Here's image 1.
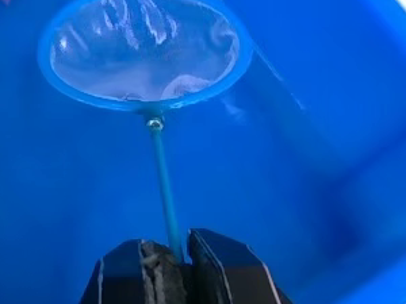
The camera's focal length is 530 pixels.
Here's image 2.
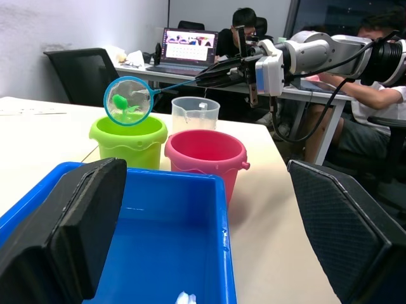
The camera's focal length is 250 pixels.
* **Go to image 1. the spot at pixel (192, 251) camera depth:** 8 cm
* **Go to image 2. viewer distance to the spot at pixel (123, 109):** 39 cm
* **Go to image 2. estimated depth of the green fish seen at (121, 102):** 38 cm
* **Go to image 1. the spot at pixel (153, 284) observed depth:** 7 cm
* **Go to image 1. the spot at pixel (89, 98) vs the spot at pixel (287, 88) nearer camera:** the spot at pixel (89, 98)
